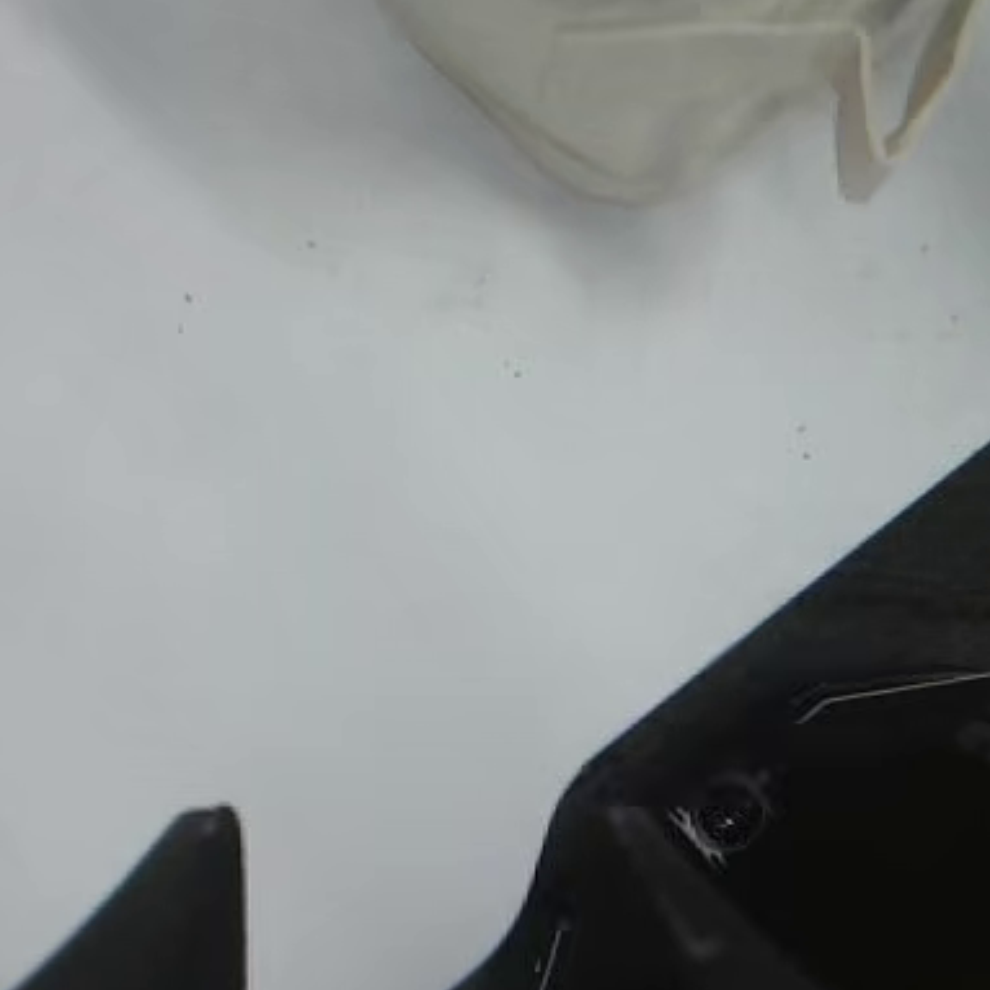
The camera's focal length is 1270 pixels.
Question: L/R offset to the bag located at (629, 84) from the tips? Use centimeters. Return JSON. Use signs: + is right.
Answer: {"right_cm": 6.7}

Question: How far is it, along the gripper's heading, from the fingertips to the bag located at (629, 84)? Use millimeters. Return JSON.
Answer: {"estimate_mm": 287}

